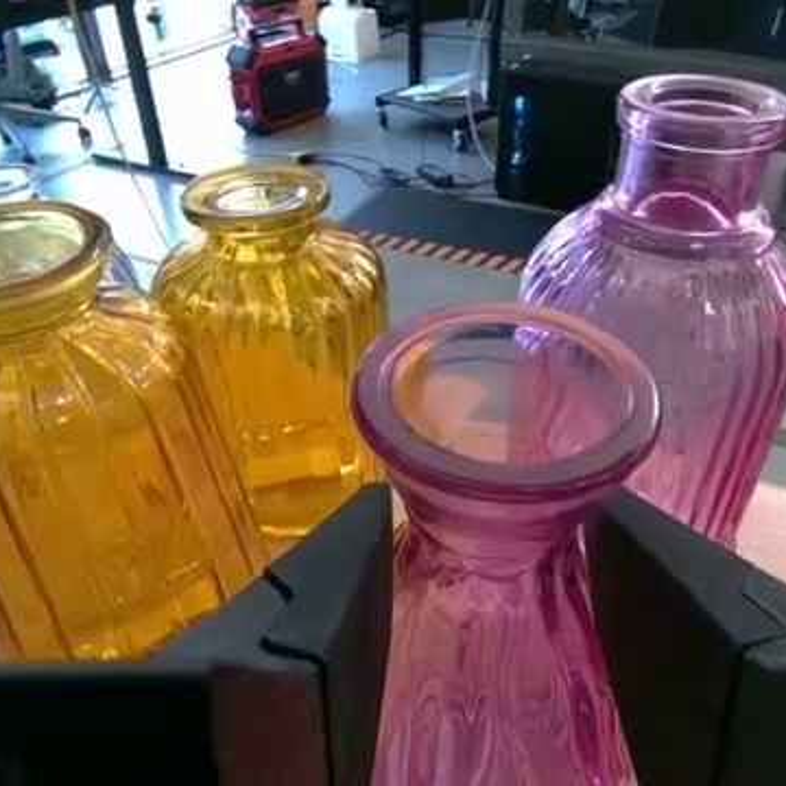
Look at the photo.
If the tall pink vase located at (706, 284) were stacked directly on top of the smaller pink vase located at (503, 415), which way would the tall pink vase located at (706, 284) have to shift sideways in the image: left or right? Left.
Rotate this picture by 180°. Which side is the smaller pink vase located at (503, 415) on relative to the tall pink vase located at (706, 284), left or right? Right.
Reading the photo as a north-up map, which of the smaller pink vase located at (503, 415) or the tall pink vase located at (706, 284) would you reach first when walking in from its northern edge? The tall pink vase.
